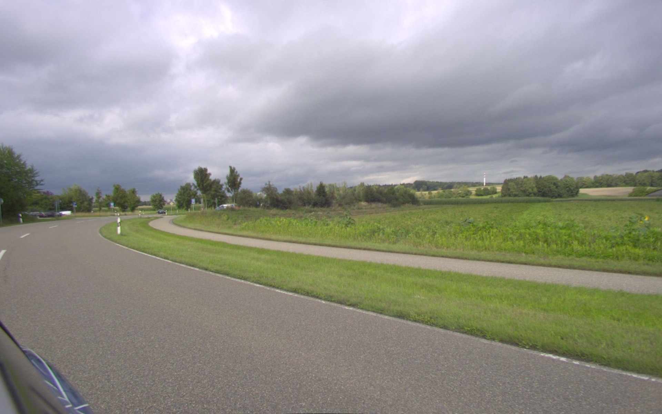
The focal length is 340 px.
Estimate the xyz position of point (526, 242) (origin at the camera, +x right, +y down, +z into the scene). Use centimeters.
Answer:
(688, 123, 1180)

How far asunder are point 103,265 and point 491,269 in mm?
10579

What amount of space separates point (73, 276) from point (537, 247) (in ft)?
41.1

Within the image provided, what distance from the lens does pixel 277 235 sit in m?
19.4

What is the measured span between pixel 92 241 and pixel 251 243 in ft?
29.2

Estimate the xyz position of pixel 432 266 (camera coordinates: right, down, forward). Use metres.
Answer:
(2.92, 1.60, 9.37)

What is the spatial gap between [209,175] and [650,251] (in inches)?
2016

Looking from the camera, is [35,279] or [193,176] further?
[193,176]

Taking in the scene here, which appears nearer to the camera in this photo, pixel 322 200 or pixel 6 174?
pixel 6 174

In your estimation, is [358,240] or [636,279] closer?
[636,279]

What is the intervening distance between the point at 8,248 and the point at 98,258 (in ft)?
23.4

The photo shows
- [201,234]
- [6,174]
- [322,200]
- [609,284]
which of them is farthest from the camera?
[322,200]

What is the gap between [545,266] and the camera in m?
8.99

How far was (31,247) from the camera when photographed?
15.5 metres

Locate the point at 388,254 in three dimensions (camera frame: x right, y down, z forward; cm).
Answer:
(222, 166, 1215)

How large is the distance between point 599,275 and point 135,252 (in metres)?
14.8

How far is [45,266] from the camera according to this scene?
32.5 ft

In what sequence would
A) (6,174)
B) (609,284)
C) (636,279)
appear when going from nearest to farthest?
1. (609,284)
2. (636,279)
3. (6,174)

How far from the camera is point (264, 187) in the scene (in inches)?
2560

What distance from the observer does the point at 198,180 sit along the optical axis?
51274mm

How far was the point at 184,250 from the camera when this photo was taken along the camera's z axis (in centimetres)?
1392

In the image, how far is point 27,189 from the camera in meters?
44.6

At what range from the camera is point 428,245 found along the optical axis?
12.8 meters
